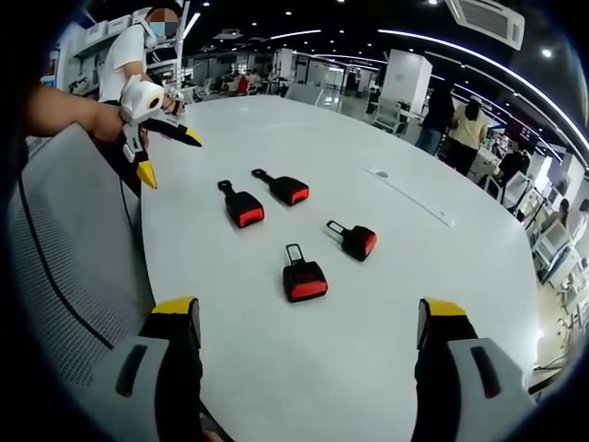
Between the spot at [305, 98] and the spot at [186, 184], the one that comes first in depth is the spot at [186, 184].
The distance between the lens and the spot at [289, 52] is 470.6 cm.
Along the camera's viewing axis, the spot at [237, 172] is 45.7 cm out.
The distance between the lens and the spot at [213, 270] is 25.1 cm.
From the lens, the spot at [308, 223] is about 35.3 cm away.
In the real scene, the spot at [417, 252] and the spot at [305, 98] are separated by 148.5 cm, point to point.
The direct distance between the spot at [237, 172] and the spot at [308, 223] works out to 23.4 cm.
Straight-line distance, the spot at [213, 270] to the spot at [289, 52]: 718.0 cm.
